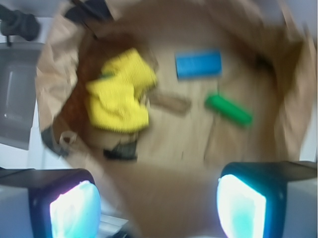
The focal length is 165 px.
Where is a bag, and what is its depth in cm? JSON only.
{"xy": [169, 143], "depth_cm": 23.7}
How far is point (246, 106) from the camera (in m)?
0.224
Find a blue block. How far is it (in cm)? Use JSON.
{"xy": [197, 64], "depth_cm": 22.0}
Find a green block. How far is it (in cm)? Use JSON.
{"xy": [228, 109], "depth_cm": 20.3}
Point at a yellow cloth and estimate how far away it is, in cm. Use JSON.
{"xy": [120, 94], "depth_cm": 18.6}
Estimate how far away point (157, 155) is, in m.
0.238
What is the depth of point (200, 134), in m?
0.234
